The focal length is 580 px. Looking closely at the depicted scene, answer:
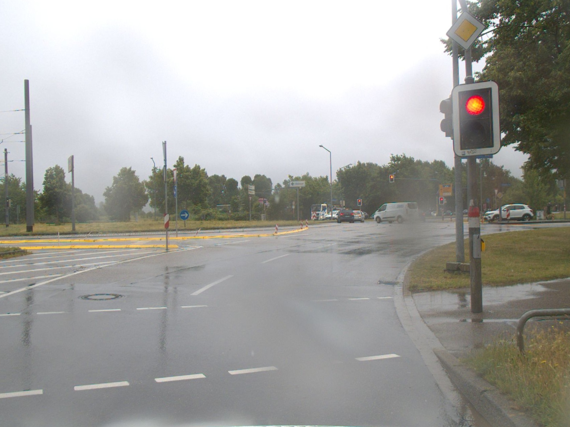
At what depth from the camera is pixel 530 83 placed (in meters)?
16.7

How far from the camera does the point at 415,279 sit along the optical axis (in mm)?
11824

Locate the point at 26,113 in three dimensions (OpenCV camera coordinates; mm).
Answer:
(-15222, -5613, 33793)

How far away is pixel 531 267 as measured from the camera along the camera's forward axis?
14245 mm

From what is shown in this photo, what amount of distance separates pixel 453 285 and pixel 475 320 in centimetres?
315

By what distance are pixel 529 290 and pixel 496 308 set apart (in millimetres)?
2167

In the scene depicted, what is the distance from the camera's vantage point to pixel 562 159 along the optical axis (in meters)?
24.7

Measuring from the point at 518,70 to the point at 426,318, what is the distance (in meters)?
10.1

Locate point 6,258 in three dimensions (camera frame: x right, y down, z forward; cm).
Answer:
(-823, 128, 1696)

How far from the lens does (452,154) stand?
878 cm

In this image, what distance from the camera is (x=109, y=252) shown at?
19.6m

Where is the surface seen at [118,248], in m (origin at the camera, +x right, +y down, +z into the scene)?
(-6.17, 1.24, 21.41)

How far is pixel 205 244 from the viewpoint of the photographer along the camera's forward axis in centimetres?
2294

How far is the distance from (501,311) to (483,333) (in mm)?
1528

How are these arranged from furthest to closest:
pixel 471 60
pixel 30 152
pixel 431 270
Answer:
pixel 30 152 → pixel 431 270 → pixel 471 60

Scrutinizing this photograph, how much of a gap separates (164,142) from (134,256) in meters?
4.53

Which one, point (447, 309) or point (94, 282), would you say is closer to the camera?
point (447, 309)

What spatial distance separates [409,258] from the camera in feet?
56.7

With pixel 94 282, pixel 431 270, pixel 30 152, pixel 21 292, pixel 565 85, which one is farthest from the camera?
pixel 30 152

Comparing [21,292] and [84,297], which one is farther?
[21,292]

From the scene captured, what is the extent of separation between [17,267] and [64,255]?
3166 millimetres

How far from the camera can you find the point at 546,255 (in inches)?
685

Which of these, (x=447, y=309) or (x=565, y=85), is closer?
(x=447, y=309)
